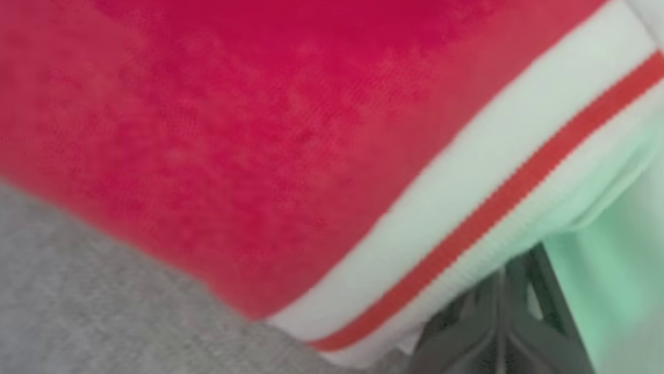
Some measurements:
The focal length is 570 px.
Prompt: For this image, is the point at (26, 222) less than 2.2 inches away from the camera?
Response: No

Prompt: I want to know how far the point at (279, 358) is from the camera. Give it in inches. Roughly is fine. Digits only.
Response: 5

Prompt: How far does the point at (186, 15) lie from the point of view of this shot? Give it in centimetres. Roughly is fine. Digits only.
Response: 10

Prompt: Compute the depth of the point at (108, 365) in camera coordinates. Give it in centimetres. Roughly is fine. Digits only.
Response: 12

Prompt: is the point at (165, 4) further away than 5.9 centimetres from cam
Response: Yes

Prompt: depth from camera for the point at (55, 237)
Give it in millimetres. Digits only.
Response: 122

